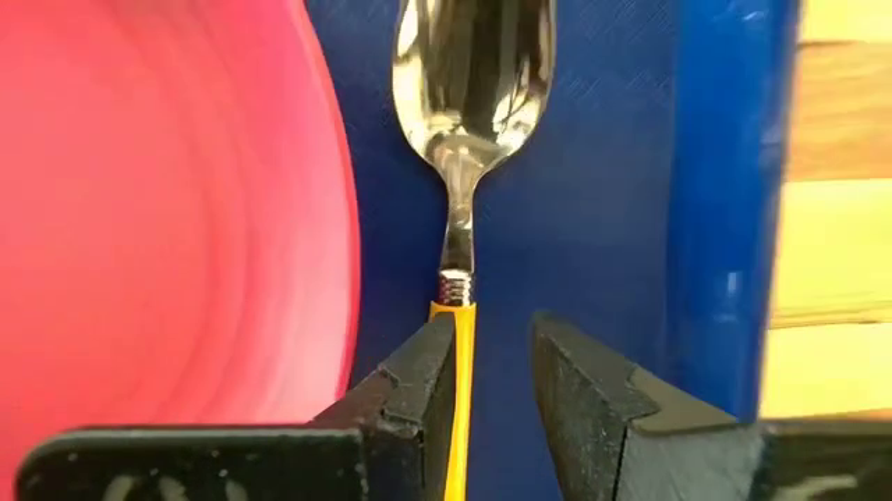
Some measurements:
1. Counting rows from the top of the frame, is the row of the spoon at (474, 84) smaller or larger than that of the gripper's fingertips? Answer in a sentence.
The row number is smaller for the spoon at (474, 84).
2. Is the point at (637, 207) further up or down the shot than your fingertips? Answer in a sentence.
In the shot, the point at (637, 207) appears further up.
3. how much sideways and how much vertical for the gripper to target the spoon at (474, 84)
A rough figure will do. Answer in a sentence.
The gripper is lined up with the spoon at (474, 84) once it moves 1 cm left and 5 cm up.
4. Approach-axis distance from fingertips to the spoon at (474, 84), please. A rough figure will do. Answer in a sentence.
Along the tool axis, the spoon at (474, 84) sits beyond the tool tip by 3 cm.
